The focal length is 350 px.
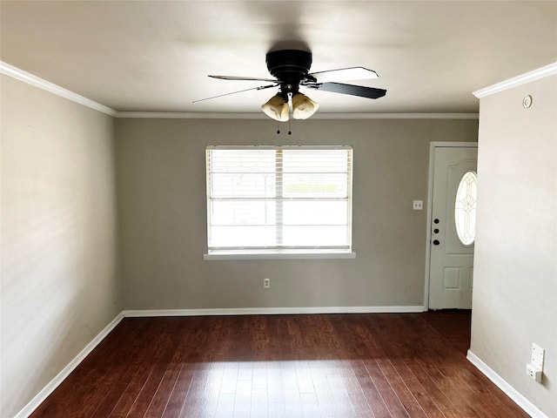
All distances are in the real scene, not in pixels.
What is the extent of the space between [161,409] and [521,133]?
3198mm

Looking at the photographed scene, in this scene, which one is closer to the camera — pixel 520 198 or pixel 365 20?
pixel 365 20

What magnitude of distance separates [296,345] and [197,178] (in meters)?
2.07

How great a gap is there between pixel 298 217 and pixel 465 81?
2.16 m

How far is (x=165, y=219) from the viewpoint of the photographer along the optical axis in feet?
13.2

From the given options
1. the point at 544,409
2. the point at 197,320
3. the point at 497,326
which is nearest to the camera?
the point at 544,409

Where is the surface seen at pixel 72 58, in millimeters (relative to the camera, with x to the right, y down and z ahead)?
(-1215, -886, 2080)

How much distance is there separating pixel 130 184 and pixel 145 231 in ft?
1.82

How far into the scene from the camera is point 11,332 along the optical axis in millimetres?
2254

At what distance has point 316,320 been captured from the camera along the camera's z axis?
398 centimetres

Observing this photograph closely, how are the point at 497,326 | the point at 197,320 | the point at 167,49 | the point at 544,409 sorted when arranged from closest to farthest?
the point at 167,49, the point at 544,409, the point at 497,326, the point at 197,320

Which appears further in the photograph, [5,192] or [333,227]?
[333,227]

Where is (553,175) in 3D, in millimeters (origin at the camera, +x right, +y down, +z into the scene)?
(1741, -212, 2227)

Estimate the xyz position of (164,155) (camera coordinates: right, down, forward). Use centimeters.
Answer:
(-128, -60, 395)

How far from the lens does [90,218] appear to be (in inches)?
133

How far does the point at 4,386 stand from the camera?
7.18 ft

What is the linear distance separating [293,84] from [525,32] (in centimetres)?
114

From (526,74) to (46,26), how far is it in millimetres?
2847

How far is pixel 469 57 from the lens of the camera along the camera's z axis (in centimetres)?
208

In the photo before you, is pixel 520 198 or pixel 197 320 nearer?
pixel 520 198

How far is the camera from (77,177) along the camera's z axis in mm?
3107

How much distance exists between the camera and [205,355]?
3195mm

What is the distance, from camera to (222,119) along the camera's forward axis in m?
3.94
